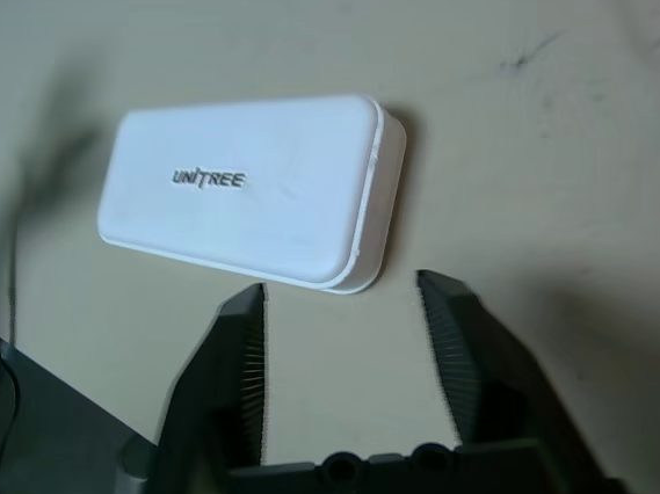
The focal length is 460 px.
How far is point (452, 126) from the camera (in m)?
0.219
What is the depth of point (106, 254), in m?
0.375
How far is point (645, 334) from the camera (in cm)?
16.3
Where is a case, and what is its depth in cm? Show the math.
Location: (253, 193)
Endpoints: (233, 272), (267, 101)
Size in the image = √((267 - 233)² + (272 - 101)²) = 174 px
Physical size ≈ 9.8 cm
Depth = focal length × physical size / size in the image = 460 × 9.8 / 174 = 25.9 cm
